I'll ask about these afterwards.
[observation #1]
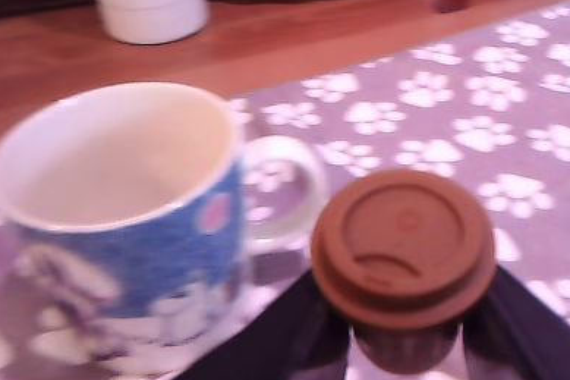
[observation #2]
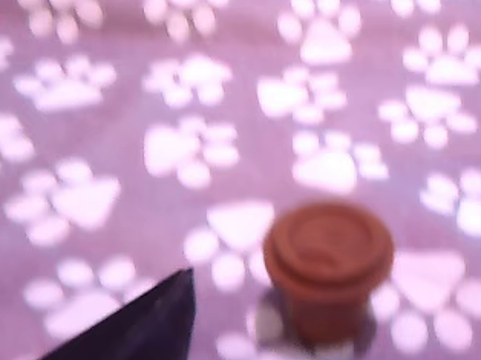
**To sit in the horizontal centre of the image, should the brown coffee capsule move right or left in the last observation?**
left

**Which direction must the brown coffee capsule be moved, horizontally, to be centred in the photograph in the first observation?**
left

